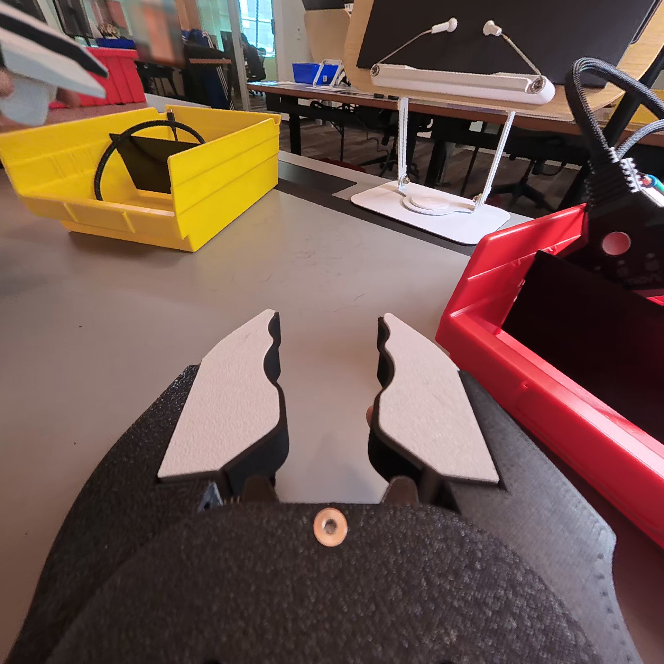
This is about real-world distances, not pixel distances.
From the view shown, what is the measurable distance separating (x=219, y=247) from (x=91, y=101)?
28.86 inches

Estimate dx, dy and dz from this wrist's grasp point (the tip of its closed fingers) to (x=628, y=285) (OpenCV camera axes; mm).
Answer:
(181, -20, 25)

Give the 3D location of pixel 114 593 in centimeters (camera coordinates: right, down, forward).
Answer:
(-3.2, 3.9, 4.1)

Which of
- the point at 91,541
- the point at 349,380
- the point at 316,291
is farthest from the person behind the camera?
the point at 316,291

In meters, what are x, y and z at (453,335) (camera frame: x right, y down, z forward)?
(0.083, 0.002, 0.191)

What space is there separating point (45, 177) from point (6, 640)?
43.3cm

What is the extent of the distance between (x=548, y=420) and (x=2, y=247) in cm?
55.7

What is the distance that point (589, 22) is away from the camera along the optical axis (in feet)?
0.84

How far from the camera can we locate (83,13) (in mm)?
2308

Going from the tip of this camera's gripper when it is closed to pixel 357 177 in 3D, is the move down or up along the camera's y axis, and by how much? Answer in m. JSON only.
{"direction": "up", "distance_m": 0.307}

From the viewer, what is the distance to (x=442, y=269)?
1.084 feet

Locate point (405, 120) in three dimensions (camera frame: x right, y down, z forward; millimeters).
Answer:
(109, -314, 414)

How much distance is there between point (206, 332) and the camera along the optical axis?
0.24 m

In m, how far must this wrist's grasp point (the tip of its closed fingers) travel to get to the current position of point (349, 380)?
0.08

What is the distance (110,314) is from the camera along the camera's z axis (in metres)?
0.26

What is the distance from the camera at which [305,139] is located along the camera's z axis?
12.901 ft

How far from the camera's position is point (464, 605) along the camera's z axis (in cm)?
4.1

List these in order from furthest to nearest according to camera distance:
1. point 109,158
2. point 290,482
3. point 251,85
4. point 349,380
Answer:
point 251,85
point 109,158
point 349,380
point 290,482

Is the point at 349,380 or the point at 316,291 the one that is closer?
the point at 349,380

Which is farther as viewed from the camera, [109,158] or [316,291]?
[109,158]

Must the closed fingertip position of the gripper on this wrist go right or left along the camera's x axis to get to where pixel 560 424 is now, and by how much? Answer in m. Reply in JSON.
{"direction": "right", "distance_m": 0.121}

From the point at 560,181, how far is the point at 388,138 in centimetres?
185.4

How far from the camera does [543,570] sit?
4.8 cm

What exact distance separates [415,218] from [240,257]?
10.42 inches

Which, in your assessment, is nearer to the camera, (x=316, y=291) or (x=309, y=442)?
(x=309, y=442)

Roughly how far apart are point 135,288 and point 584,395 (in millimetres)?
408

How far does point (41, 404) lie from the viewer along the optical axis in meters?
0.19
